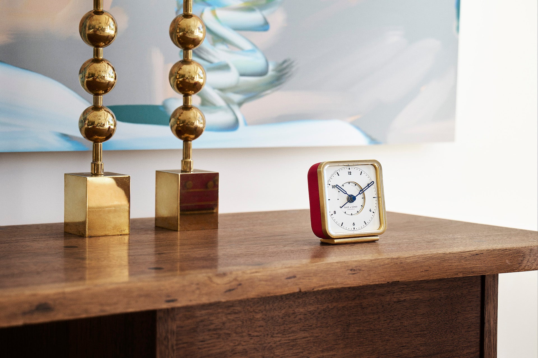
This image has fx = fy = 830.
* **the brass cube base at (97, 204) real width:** 0.067 m.
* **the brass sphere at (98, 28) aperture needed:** 0.043 m.
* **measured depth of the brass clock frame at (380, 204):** 0.940 m.
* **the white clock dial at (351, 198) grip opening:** 0.058 m.
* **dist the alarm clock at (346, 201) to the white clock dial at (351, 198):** 0.006 m.
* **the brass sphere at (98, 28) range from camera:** 0.920 m.
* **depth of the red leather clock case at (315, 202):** 0.916 m.
